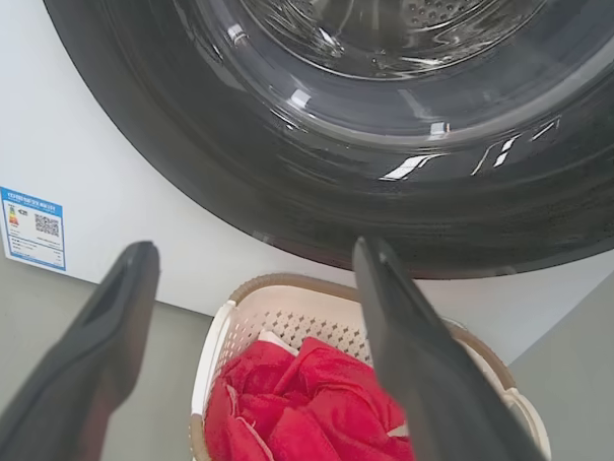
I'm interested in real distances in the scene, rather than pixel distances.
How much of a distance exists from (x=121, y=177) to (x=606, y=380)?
77.0cm

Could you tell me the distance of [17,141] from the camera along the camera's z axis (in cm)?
42.6

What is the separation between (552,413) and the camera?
707 millimetres

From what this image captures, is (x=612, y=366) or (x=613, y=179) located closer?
(x=613, y=179)

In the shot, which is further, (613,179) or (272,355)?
(272,355)

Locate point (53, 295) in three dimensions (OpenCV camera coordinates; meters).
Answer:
(-0.287, 0.075, 0.537)

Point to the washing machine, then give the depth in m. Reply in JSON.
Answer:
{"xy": [64, 124], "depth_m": 0.412}

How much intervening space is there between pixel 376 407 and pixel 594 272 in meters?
0.232

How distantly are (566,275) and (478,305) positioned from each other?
8.8 centimetres

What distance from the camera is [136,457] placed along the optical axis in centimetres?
46.8

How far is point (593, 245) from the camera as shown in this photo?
1.292 feet

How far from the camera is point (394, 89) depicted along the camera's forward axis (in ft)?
1.346

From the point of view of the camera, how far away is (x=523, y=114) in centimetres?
38.4

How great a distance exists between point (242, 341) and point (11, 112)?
31.8cm

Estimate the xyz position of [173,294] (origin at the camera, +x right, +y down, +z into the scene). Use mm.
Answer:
(-153, 74, 558)

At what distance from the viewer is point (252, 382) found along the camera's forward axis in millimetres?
503

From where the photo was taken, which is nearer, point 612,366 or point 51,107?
point 51,107

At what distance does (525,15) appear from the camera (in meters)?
0.373
